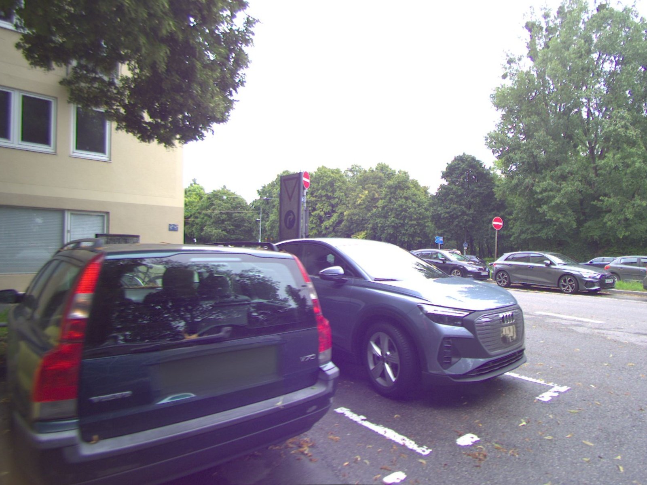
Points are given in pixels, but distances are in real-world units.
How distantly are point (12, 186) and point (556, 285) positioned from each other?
16.4 meters

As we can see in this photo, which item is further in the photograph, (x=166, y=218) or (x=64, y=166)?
(x=166, y=218)

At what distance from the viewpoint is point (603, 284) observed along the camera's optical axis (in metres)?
13.1

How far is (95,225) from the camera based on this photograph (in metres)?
11.4

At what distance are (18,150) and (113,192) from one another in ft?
7.40

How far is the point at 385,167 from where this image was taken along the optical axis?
255ft

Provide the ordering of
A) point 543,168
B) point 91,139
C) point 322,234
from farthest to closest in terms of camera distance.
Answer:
point 322,234 > point 543,168 > point 91,139

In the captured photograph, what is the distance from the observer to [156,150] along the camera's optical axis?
1229 cm

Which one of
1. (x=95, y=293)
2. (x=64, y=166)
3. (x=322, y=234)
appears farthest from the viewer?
(x=322, y=234)

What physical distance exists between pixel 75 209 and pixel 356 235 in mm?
60747

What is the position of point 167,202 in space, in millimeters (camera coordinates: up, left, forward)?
(1177, 4789, 12510)

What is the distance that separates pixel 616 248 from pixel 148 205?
46.7 meters

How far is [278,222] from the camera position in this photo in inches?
341

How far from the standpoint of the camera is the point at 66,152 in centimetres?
1091

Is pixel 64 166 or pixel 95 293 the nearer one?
pixel 95 293

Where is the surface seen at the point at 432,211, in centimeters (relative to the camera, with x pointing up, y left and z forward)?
(411, -1529, 5475)

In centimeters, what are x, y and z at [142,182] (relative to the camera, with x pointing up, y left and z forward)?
(171, 532, 1208)

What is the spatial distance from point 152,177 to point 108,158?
123 cm

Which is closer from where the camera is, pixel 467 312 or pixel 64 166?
pixel 467 312

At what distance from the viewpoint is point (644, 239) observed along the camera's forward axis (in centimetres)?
4020

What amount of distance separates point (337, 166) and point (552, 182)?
4373cm

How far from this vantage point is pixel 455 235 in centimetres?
5462

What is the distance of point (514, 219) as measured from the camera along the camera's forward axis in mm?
49902
